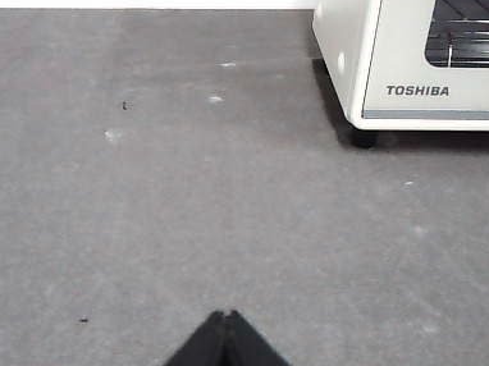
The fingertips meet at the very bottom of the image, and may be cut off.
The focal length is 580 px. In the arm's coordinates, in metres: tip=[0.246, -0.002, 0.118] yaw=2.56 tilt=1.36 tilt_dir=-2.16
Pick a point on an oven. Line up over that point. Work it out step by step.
Oven: pixel (407, 33)
Going straight down, the gripper lands: below the picture
Gap right in the picture ≈ 0.112 m
Gap up in the picture ≈ 0.274 m
Picture right, in the arm's axes = (cos(yaw), sin(yaw)) = (cos(2.56), sin(2.56)) = (-0.836, 0.549)
Picture up, in the arm's axes = (-sin(yaw), cos(yaw)) = (-0.549, -0.836)
Move = gap right × picture right + gap up × picture up = 0.112 × (-0.836, 0.549) + 0.274 × (-0.549, -0.836) = (-0.244, -0.168) m
New position = tip + move = (0.246, -0.002) + (-0.244, -0.168) = (0.002, -0.170) m
Distance to move = √((-0.244)² + (-0.168)²) = 0.296 m
Lined up already (within 0.02 m)? 0.296 ≥ 0.02, so no
